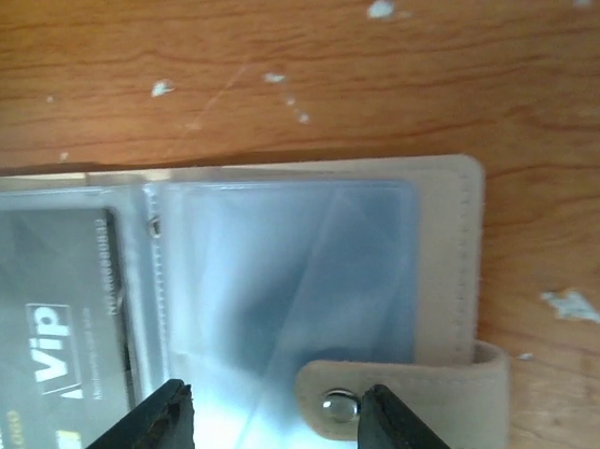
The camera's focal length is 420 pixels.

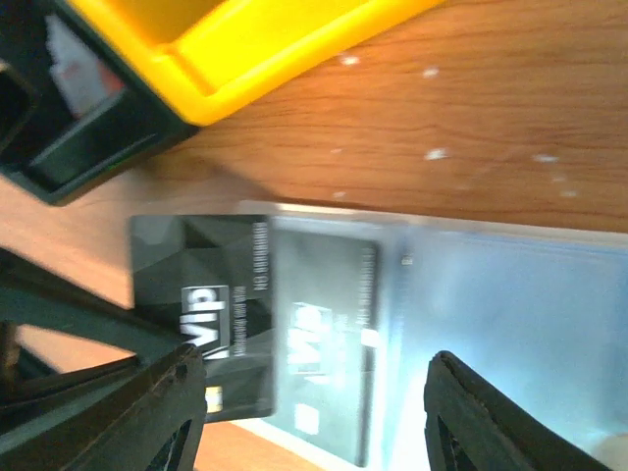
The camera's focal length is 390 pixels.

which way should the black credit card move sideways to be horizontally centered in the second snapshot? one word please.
right

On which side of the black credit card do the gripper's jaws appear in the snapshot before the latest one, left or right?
right

